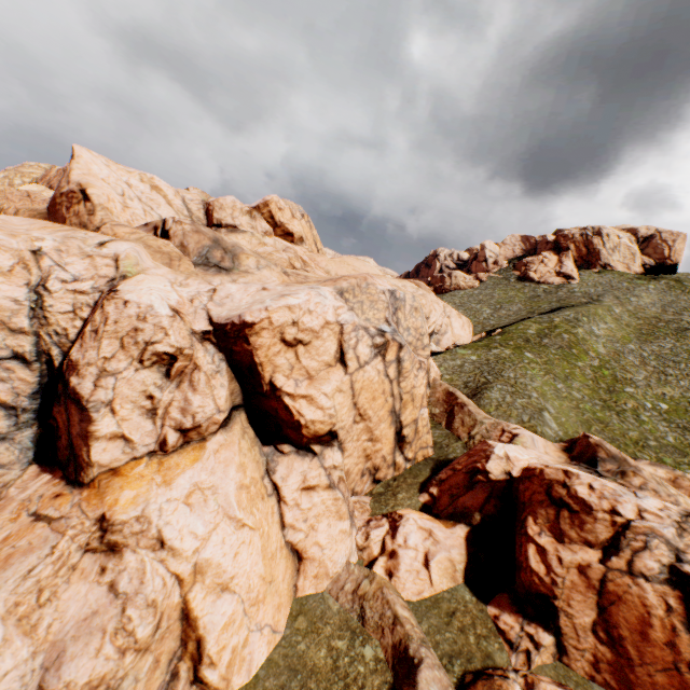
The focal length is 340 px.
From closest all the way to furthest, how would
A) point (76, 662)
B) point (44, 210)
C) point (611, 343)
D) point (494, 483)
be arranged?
point (76, 662), point (494, 483), point (44, 210), point (611, 343)

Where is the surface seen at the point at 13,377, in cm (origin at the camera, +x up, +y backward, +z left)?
(-187, -1964, 1887)

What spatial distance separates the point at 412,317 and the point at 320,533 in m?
17.6

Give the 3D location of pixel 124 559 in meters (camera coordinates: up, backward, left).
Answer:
(-8.55, -13.78, 8.81)

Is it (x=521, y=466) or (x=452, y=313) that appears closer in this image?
(x=521, y=466)

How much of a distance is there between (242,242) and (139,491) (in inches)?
938

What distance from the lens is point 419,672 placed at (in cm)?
1399

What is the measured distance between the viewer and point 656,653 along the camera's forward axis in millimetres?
13867

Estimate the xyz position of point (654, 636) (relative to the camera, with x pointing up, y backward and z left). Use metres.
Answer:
(-11.88, -14.05, -12.63)

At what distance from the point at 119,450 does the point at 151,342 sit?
5.63 m

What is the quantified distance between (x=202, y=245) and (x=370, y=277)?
46.6 feet

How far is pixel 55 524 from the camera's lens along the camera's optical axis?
571 inches

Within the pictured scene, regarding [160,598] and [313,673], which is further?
[313,673]

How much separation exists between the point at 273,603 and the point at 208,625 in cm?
312

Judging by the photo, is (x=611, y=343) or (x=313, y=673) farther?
(x=611, y=343)

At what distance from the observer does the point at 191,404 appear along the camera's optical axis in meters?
18.6

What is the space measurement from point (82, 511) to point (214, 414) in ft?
22.0

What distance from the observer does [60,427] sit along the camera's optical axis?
62.8 ft

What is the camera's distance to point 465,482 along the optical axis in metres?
24.2

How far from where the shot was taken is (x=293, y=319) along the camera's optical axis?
2047 centimetres

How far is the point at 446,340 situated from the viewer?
1962 inches

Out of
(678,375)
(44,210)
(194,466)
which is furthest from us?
(678,375)

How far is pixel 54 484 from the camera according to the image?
17.9 m
